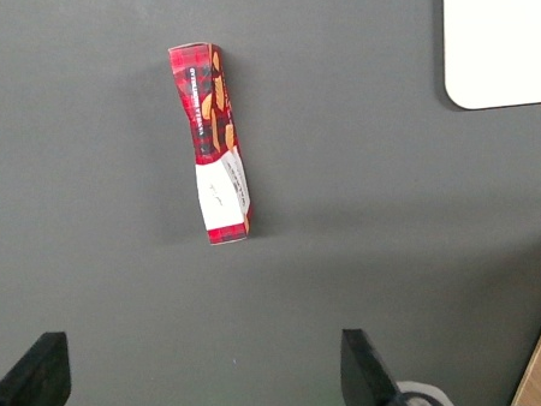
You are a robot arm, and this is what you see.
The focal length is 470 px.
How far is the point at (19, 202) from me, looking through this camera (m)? 0.589m
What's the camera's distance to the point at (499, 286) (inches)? 25.2in
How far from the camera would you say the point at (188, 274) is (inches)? 24.5in
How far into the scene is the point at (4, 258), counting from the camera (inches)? 24.0in
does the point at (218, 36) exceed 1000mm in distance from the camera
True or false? False
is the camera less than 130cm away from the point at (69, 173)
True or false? True
